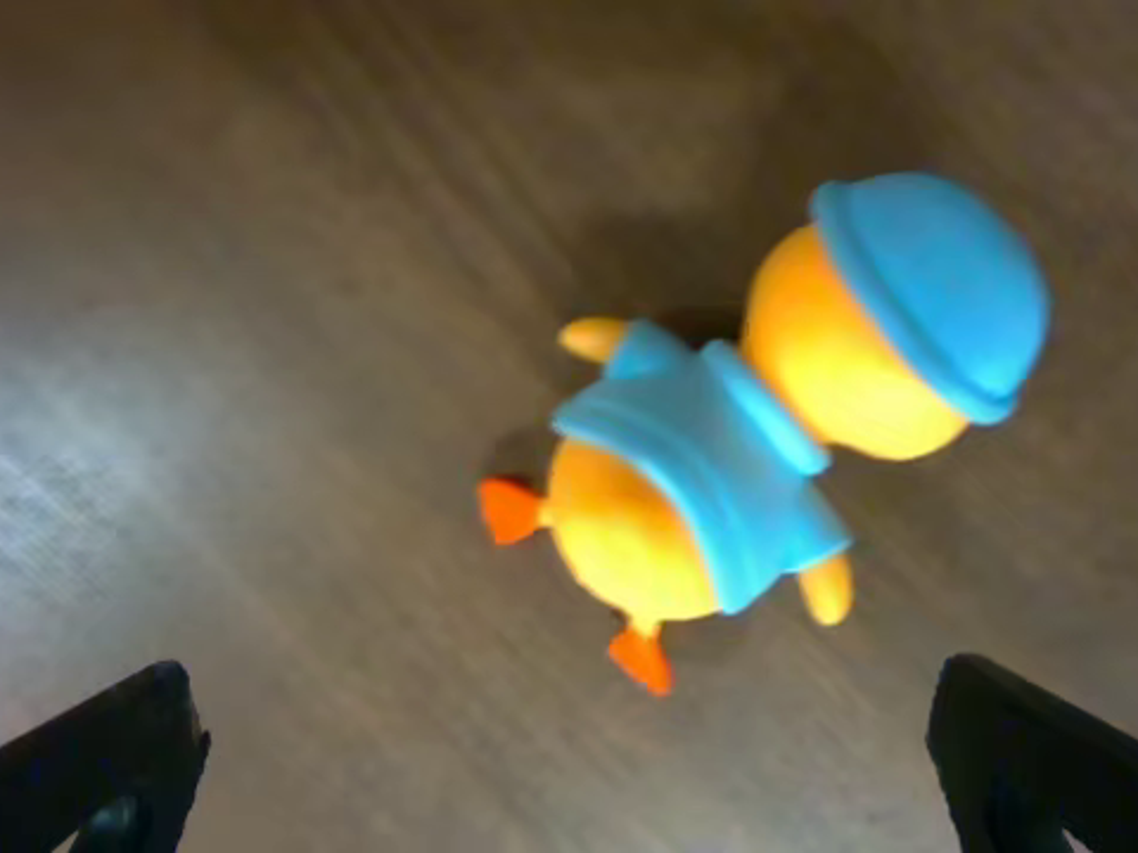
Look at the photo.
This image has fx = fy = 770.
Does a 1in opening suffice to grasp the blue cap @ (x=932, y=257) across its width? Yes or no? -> no
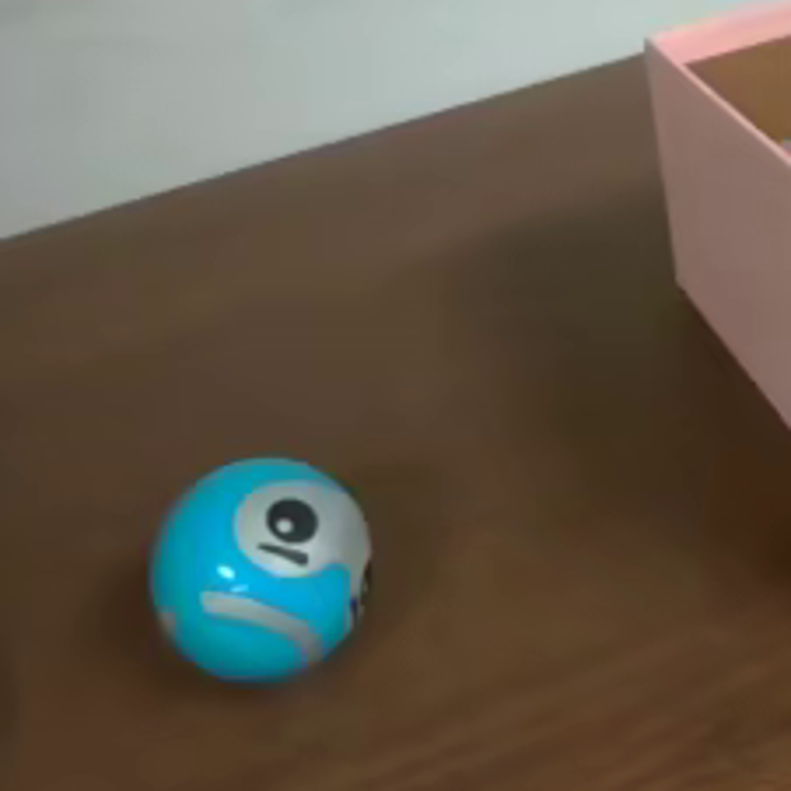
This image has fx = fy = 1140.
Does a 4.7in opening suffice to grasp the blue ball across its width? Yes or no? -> yes
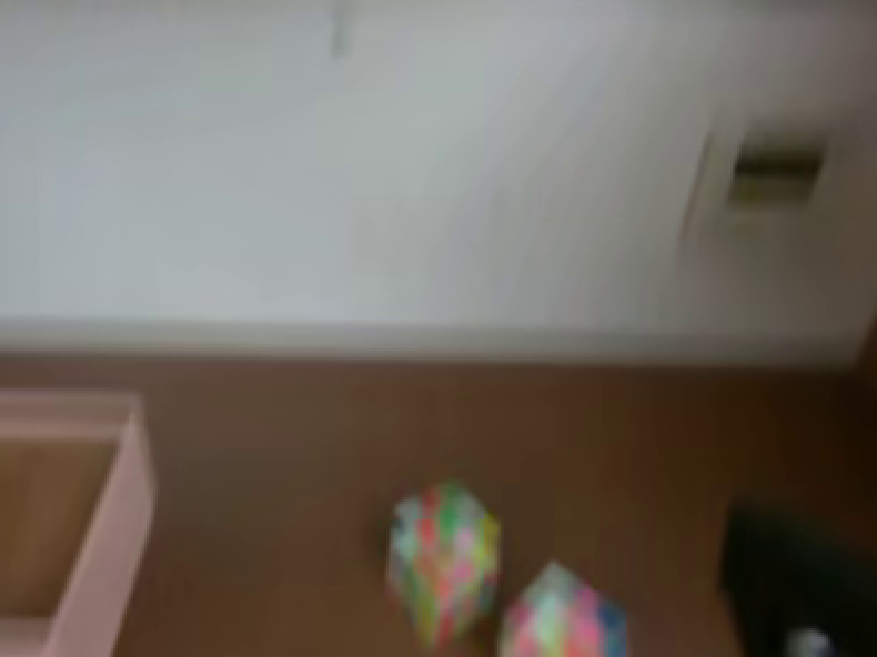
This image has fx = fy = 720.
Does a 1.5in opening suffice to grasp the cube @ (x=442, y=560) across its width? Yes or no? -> no
